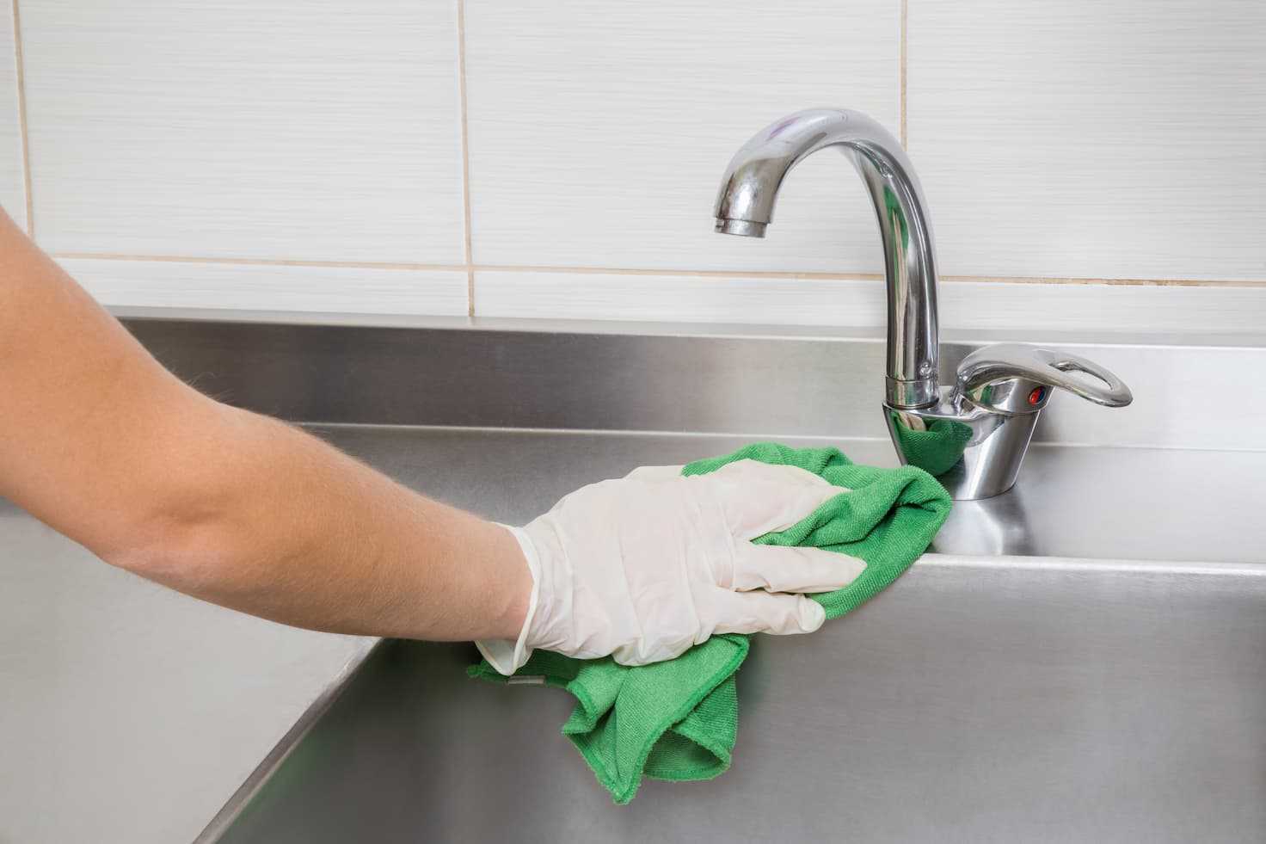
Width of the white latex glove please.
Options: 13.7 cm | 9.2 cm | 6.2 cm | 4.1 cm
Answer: 9.2 cm
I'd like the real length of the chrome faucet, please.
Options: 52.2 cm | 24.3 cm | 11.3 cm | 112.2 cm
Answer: 24.3 cm
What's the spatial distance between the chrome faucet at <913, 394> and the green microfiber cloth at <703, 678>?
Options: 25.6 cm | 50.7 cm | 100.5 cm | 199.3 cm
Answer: 25.6 cm
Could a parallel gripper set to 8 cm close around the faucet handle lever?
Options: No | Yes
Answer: Yes
